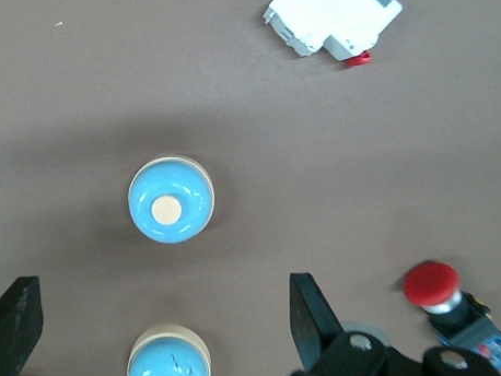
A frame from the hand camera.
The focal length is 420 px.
1. Under 0.12 meters from my fingertips to the red-capped push button near (441, 292)?
no
